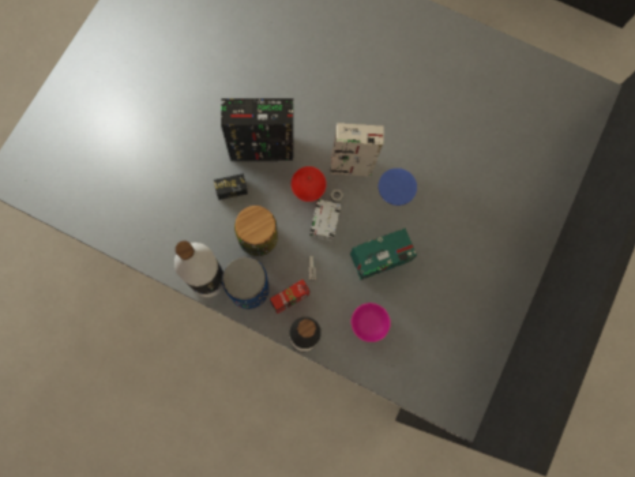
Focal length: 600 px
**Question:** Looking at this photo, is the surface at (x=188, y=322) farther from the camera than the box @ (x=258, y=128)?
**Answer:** Yes

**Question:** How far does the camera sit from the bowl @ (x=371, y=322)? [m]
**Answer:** 1.28

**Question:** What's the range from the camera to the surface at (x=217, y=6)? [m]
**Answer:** 1.44

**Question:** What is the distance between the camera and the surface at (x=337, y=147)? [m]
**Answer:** 1.21

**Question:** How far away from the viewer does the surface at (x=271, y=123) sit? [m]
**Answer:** 1.17

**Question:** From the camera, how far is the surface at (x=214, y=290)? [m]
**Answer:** 1.24

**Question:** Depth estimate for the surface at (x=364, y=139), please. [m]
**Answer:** 1.18

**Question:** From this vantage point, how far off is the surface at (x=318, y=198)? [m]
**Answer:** 1.30

